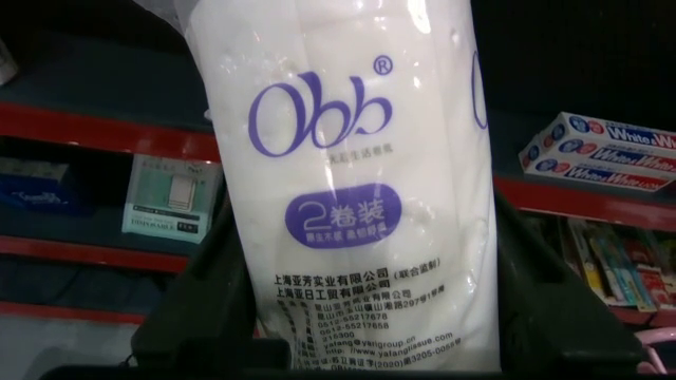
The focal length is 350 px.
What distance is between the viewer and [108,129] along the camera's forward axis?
0.423m

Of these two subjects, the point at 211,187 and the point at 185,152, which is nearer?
the point at 185,152

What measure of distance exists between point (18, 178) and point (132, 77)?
0.403 m

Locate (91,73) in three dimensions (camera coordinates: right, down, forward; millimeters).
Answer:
(-325, -155, 452)

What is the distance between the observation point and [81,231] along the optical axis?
0.739m

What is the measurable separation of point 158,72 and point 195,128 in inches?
4.57

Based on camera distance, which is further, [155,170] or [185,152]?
[155,170]

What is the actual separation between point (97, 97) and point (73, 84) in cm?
3.8

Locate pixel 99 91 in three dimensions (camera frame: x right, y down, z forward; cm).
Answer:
(-30.6, -12.8, 44.0)

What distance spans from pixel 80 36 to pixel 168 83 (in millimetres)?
151

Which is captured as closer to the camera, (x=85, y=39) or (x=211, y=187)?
(x=85, y=39)

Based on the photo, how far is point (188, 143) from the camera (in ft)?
1.430

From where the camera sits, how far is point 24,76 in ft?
1.409

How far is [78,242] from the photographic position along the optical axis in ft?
2.386

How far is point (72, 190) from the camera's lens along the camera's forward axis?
70.2 centimetres

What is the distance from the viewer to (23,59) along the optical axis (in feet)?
1.446

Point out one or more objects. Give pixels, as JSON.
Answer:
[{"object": "white plastic-wrapped roll pack", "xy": [353, 190]}]

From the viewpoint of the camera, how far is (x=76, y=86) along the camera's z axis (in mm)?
437
